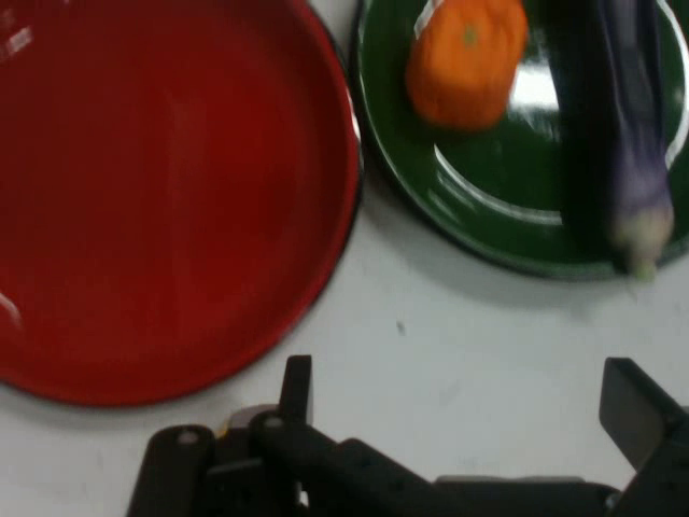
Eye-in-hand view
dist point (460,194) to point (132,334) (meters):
0.19
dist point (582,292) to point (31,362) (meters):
0.28
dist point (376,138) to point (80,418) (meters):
0.21
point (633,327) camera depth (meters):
0.35
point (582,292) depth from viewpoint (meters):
0.35
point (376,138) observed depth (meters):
0.33
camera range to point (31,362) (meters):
0.32
